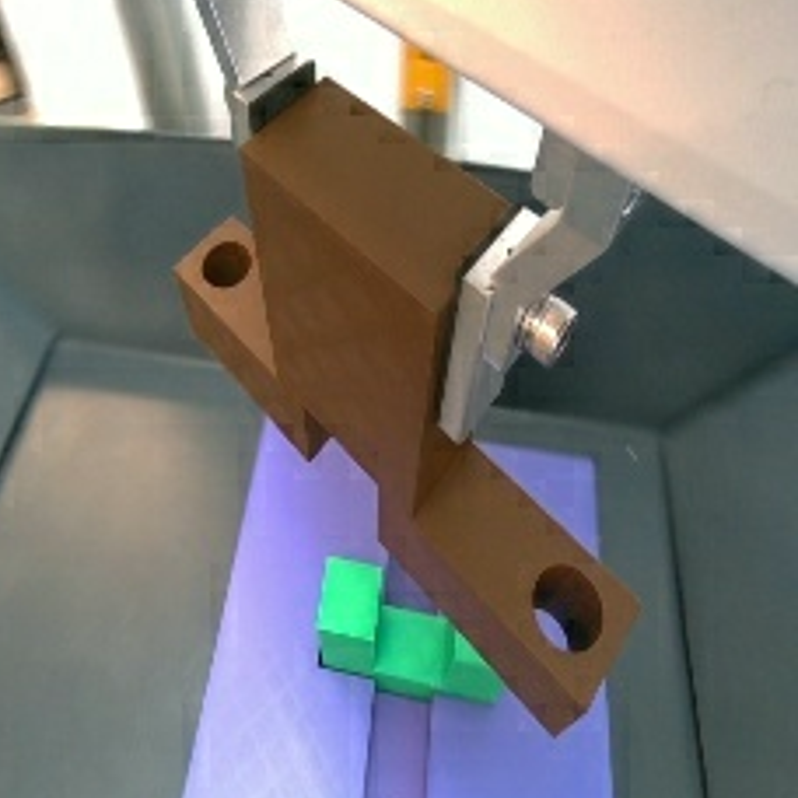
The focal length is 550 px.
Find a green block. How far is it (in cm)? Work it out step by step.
Position in the image: (351, 593)
Edge pixels: (319, 612), (374, 619)
Span in the image = √((374 − 319)² + (619 − 612)²) = 55 px
True span ≈ 2.9 cm
Distance from the camera = focal length × true span / span in the image = 550 × 2.9 / 55 = 29.0 cm
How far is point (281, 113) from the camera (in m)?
0.134
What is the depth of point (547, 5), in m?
0.066
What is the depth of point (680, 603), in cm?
38.2
